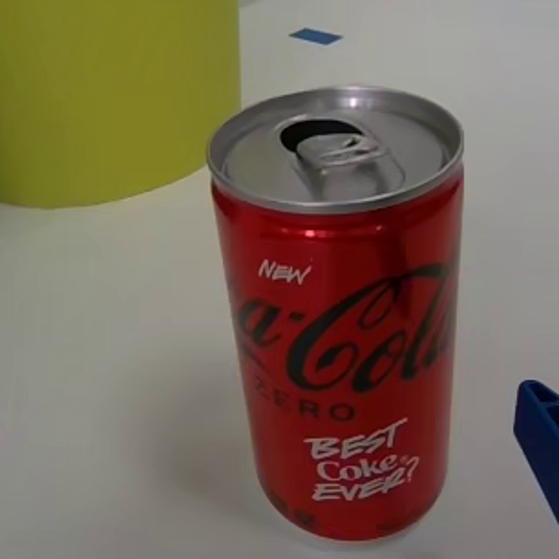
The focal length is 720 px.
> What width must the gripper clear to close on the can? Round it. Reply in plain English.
roughly 5 centimeters
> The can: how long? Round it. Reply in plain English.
close to 11 centimeters
